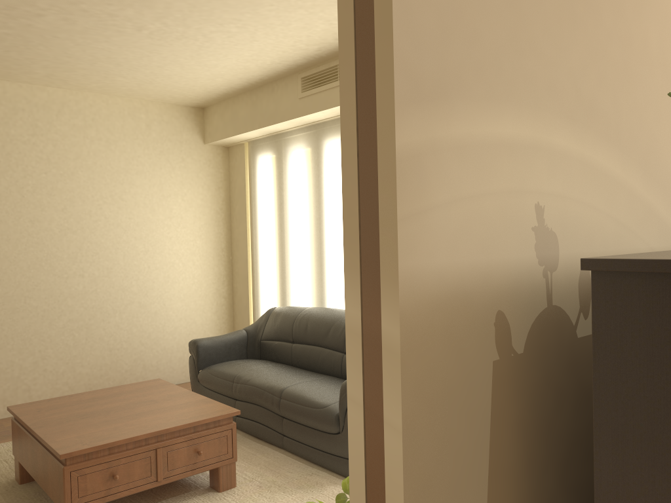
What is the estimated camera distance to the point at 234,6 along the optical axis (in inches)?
144

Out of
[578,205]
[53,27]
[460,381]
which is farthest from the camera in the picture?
[53,27]

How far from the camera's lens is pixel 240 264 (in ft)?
21.4

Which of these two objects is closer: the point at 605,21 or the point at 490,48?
the point at 490,48

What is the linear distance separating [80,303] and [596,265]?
18.3ft

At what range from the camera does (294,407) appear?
4.03 meters

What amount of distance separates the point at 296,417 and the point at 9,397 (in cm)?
290

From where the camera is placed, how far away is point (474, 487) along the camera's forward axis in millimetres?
886

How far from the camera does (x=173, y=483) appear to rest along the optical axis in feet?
12.1

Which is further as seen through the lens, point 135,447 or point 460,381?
point 135,447

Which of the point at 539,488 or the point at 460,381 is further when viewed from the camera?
the point at 539,488

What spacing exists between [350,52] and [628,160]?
734 mm

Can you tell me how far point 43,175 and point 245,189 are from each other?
1.99m

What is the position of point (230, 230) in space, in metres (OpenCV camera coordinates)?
(-1.21, -0.24, 6.66)

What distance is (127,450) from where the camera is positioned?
3150mm

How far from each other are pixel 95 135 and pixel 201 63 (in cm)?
157

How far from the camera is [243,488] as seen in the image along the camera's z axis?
357cm

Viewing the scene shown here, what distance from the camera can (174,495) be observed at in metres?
3.50

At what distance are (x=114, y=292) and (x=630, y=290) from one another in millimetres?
5666

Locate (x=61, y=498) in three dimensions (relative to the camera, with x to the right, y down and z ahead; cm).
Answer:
(-140, 126, 297)

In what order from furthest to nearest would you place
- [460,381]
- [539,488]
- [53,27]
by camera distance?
[53,27] > [539,488] > [460,381]

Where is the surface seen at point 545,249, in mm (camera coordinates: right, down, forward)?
(369, -4, 1022)

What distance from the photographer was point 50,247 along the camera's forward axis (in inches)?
213
